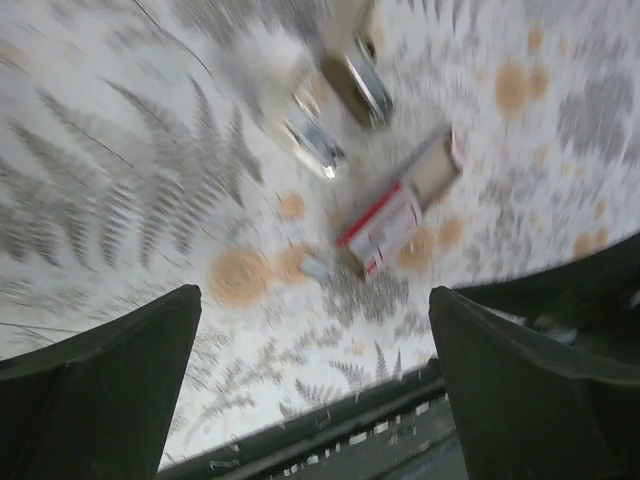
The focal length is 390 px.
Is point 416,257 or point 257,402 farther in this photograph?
point 416,257

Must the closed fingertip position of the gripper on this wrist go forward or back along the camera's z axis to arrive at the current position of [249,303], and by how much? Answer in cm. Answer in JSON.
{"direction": "forward", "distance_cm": 10.5}

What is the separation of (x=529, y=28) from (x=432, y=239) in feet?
0.70

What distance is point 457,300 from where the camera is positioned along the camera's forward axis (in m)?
0.13

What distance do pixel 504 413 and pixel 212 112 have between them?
8.16 inches

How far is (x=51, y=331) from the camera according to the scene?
20.2 centimetres

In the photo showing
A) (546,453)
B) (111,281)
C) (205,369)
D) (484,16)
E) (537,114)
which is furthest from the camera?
(537,114)

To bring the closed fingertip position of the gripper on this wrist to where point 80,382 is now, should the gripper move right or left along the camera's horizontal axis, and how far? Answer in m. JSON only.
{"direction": "left", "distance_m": 0.045}

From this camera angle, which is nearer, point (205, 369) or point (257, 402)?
point (205, 369)

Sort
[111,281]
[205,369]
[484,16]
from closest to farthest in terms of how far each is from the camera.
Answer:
[111,281] → [205,369] → [484,16]

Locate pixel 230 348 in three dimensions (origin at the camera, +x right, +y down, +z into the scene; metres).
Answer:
(-0.060, 0.067, 0.253)

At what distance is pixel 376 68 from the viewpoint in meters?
0.27

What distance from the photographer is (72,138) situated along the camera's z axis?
0.19 m

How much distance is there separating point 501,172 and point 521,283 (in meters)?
0.17

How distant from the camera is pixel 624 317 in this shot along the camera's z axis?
197mm

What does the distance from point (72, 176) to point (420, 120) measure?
23.7 cm

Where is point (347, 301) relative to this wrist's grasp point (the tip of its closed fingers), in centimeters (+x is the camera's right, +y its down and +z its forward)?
(2.3, 2.4, 14.3)

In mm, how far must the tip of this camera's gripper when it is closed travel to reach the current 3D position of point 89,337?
77

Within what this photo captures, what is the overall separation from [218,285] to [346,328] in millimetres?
106

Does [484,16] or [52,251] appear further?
[484,16]

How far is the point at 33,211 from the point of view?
0.19 m

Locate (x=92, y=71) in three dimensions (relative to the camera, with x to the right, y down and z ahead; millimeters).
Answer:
(-116, -88, 194)

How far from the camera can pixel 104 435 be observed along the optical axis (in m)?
0.09

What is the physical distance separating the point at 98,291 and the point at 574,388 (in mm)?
219

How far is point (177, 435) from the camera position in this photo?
0.24 m

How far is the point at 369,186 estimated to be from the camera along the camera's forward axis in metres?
0.29

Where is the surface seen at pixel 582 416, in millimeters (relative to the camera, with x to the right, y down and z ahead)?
(43, 29, 64)
